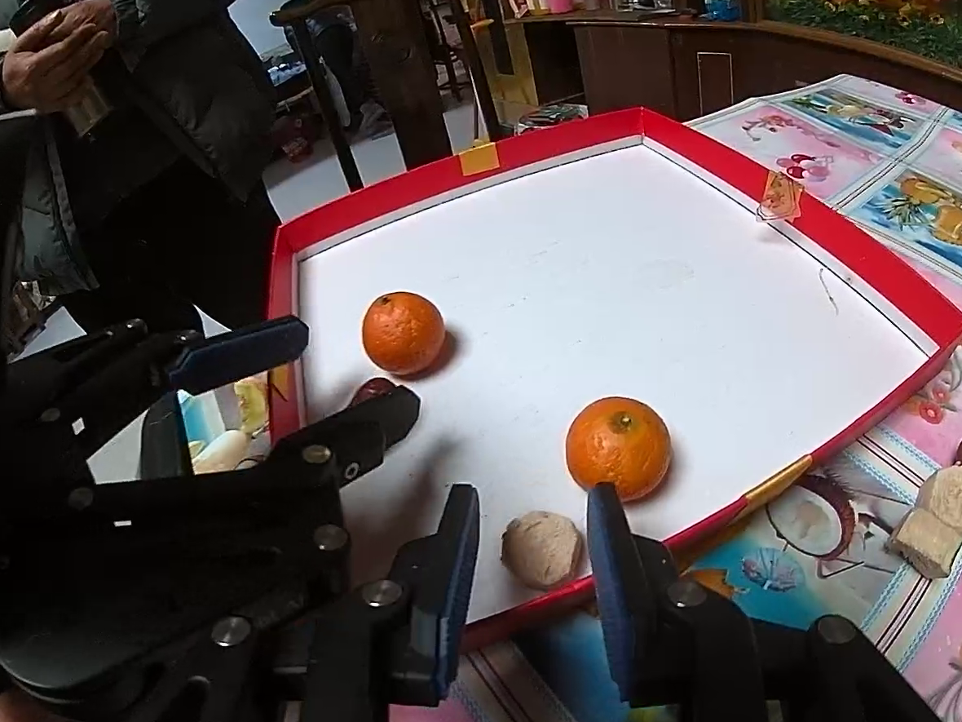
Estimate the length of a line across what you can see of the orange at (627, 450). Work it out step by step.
True size ≈ 3.1 cm
Opposite edges: (568, 430), (669, 464)
Size in pixels = √((669 - 568)² + (464 - 430)²) = 107 px
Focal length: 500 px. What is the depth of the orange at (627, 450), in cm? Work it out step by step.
Depth = focal length · true size / size in pixels = 500 · 3.1 / 107 = 14.5 cm
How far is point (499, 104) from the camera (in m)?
2.017
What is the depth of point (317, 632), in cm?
6.4
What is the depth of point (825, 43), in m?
0.886
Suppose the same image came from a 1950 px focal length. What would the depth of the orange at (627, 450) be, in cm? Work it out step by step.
Depth = focal length · true size / size in pixels = 1950 · 3.1 / 107 = 56.5 cm
